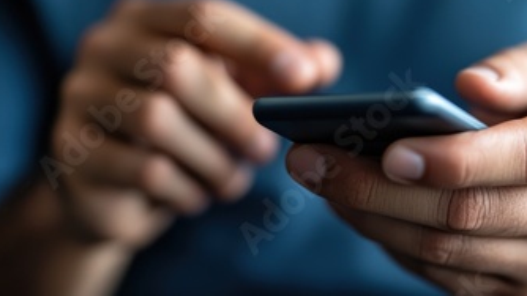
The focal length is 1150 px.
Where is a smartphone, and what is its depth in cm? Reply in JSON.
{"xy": [363, 118], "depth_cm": 43.6}
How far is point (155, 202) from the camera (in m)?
0.63
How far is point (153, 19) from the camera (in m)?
0.62
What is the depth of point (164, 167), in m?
0.62
